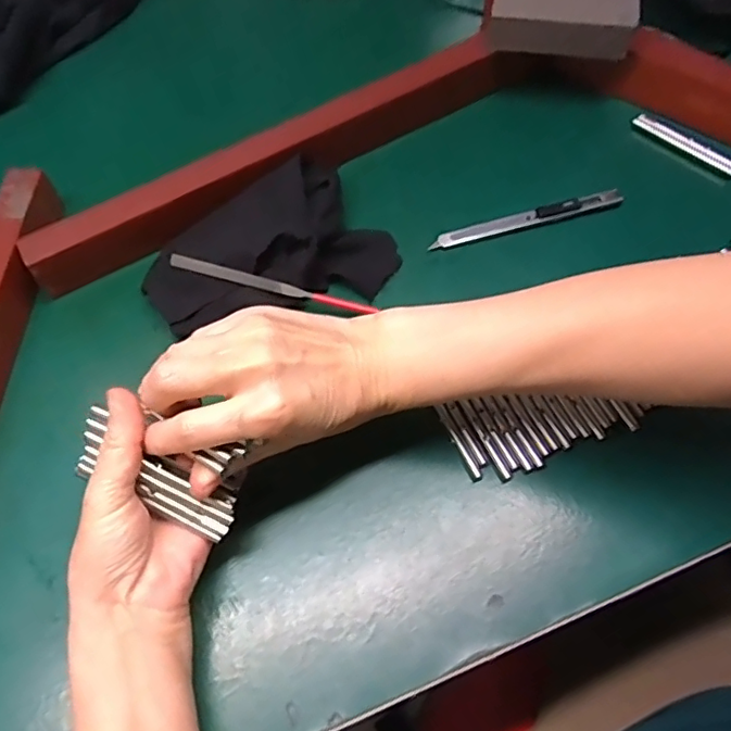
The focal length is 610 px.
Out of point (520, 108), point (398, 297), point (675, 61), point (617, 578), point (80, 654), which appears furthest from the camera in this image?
point (520, 108)

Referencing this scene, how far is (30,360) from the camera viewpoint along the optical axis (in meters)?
0.378

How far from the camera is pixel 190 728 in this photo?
0.261m

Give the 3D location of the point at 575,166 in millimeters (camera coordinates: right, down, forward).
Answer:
(156, -148, 470)

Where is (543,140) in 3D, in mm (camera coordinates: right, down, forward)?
(136, -172, 482)

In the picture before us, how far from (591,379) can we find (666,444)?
0.313 feet

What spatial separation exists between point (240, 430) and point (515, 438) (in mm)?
162

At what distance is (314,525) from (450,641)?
9.0 cm

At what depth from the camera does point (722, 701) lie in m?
0.451

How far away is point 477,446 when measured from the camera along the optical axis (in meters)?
0.342

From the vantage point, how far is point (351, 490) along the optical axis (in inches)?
13.34

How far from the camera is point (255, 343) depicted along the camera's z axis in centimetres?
26.5

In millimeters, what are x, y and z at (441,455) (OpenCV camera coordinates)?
(42, 51, 344)

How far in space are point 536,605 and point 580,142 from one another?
0.341 m

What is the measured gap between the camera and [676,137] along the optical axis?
0.452m

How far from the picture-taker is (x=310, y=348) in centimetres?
27.9

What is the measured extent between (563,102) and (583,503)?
31.3 centimetres

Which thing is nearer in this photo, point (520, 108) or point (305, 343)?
point (305, 343)

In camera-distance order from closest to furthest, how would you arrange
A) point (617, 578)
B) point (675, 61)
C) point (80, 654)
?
point (80, 654), point (617, 578), point (675, 61)

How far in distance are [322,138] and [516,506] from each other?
27.0cm

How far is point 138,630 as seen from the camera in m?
0.264

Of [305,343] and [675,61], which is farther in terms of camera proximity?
[675,61]
